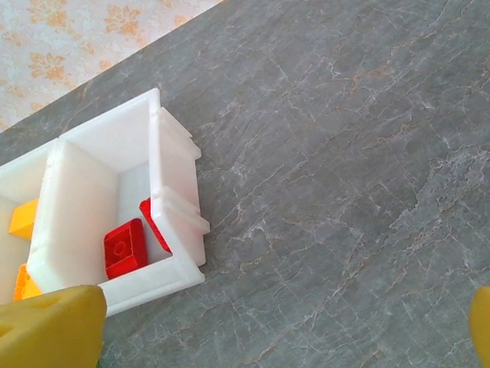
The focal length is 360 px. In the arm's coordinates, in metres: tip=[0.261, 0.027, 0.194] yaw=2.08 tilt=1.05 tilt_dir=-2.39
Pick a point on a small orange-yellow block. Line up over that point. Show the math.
Small orange-yellow block: at (23, 214)
Where the gripper would land: (397, 354)
Offset right in the picture ≈ -0.375 m
Offset up in the picture ≈ 0.146 m
Picture right, in the arm's axes = (cos(yaw), sin(yaw)) = (cos(2.08), sin(2.08)) = (-0.487, 0.873)
Picture up, in the arm's axes = (-sin(yaw), cos(yaw)) = (-0.873, -0.487)
Move = offset right × picture right + offset up × picture up = -0.375 × (-0.487, 0.873) + 0.146 × (-0.873, -0.487) = (0.055, -0.398) m
Target = tip + move = (0.261, 0.027) + (0.055, -0.398) = (0.316, -0.371) m
Length of the move = √(0.055² + (-0.398)²) = 0.402 m
Lined up before the move (within 0.02 m)? 0.402 ≥ 0.02, so no
